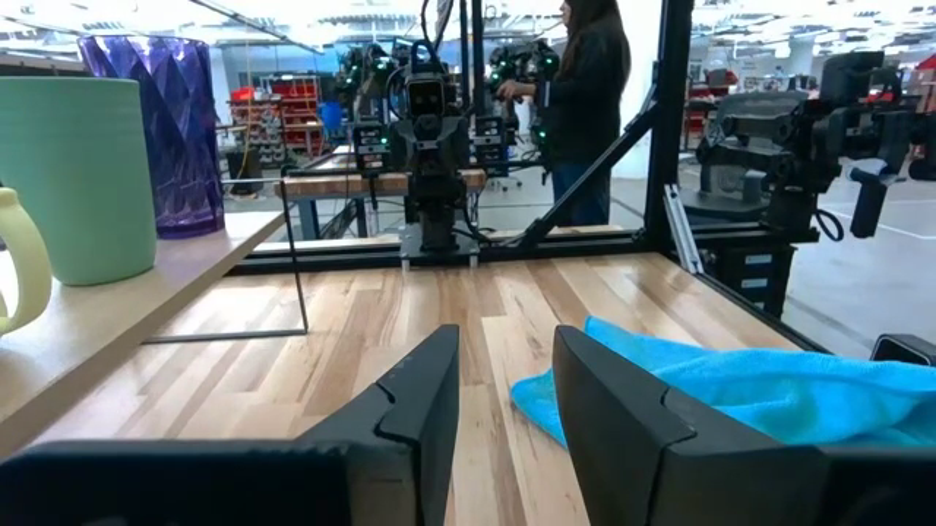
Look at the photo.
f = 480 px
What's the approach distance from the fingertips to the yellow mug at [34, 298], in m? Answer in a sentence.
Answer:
The gripper's remaining advance to be level with the yellow mug at [34, 298] is 0.078 m.
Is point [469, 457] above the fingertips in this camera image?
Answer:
No.
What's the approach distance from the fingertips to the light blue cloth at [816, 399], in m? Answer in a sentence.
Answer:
The gripper's remaining advance to be level with the light blue cloth at [816, 399] is 0.204 m.
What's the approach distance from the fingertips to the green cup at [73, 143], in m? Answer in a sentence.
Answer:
The gripper's remaining advance to be level with the green cup at [73, 143] is 0.184 m.
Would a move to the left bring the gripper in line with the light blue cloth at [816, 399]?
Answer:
no
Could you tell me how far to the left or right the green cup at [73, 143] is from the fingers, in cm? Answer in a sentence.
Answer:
In the left-right direction, the green cup at [73, 143] is displaced from the claw by 24.3 cm left.
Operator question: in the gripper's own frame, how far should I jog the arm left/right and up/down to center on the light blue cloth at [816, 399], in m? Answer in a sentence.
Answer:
To center the light blue cloth at [816, 399] on the tool axis, the gripper moves 0.251 m right and 0.160 m down.
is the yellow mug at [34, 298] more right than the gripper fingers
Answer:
no
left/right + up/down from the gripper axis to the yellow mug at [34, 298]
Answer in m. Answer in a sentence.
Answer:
The in-plane displacement from the gripper axis to the yellow mug at [34, 298] amounts to 0.188 m left and 0.022 m down.
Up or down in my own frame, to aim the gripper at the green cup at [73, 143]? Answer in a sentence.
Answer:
In the gripper's frame, the vertical direction toward the green cup at [73, 143] is up.
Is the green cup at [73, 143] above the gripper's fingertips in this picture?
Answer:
Yes.
